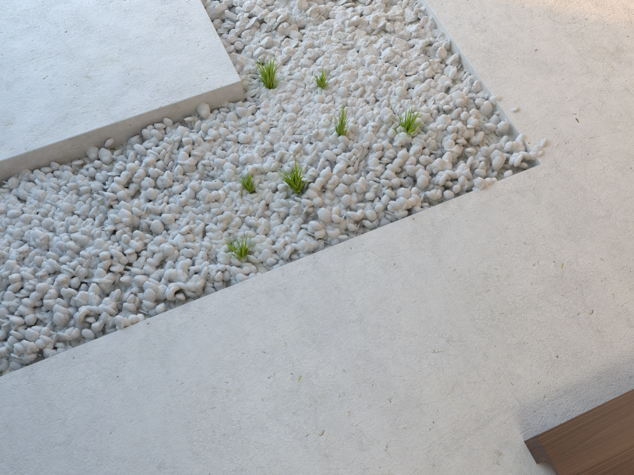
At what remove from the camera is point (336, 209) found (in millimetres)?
1959

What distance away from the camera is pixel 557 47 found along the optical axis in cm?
234

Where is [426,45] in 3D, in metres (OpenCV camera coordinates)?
(0.43, -0.74, 2.38)

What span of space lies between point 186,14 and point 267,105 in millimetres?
487

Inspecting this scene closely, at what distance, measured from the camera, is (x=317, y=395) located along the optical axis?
1686 millimetres

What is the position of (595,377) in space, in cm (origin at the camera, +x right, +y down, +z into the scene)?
(82, 41, 173)

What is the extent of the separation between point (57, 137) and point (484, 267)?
4.87 feet

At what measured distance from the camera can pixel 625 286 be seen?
187 centimetres

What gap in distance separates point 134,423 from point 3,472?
37cm

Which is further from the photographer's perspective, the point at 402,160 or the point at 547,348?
the point at 402,160

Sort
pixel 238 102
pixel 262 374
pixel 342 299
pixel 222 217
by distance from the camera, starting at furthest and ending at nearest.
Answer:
1. pixel 238 102
2. pixel 222 217
3. pixel 342 299
4. pixel 262 374

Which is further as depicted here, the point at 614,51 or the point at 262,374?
the point at 614,51

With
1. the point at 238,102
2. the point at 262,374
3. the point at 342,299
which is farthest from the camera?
the point at 238,102

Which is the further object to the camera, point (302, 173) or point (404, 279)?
point (302, 173)

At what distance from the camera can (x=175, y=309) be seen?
1805mm

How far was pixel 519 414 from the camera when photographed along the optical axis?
1.67 m

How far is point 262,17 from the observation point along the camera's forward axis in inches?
93.5

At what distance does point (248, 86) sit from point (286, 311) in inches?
36.8

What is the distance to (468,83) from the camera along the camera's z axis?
7.50 feet

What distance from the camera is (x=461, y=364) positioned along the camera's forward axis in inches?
68.4

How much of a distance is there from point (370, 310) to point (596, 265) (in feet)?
2.45

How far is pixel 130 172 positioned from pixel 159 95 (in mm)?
308

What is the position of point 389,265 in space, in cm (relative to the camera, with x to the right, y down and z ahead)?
(23, 9, 189)
